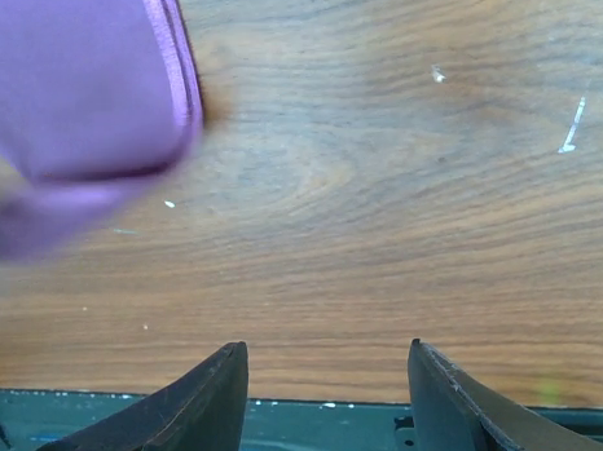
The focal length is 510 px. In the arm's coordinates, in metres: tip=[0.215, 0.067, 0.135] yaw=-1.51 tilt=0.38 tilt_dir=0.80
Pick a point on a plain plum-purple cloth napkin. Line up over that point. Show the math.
Plain plum-purple cloth napkin: at (64, 67)
Where the gripper would land: (396, 184)
Offset right in the image ≈ -0.174 m
Offset up in the image ≈ 0.047 m
Image right, in the arm's axes = (cos(yaw), sin(yaw)) = (cos(-1.51), sin(-1.51)) = (0.061, -0.998)
Image up, in the arm's axes = (-sin(yaw), cos(yaw)) = (0.998, 0.061)
Move = offset right * image right + offset up * image up = -0.174 * (0.061, -0.998) + 0.047 * (0.998, 0.061) = (0.036, 0.177) m
New position = tip + move = (0.215, 0.067) + (0.036, 0.177) = (0.251, 0.244) m
Distance to move = sqrt(0.036^2 + 0.177^2) = 0.181 m
Lined up already (within 0.02 m)? 0.181 >= 0.02, so no
